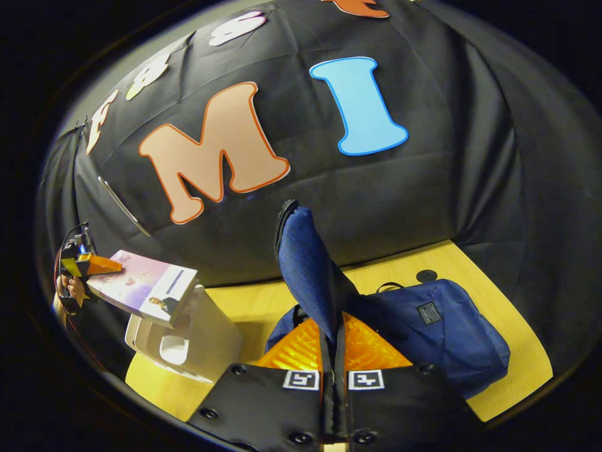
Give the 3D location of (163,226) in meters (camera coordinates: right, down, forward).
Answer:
(-0.428, -0.001, 0.515)

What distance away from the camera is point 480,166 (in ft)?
1.172

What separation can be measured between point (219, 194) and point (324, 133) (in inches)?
11.34

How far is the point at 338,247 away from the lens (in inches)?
20.85

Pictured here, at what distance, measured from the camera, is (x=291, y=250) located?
4.07 inches

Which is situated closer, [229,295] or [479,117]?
[479,117]

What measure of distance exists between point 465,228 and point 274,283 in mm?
646

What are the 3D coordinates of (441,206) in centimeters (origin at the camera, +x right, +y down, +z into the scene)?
(38.2, -6.4, 45.1)

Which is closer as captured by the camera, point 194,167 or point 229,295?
point 194,167

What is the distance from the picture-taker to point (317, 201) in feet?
1.519

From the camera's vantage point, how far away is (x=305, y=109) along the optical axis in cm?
36.1

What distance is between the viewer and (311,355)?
0.082 m

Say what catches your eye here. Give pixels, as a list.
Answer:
- pale yellow wooden tabletop (518, 358)

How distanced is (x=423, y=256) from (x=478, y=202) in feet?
0.848

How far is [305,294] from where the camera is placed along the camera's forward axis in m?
0.102

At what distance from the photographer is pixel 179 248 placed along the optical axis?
0.560m

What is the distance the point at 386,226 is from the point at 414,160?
0.686 feet
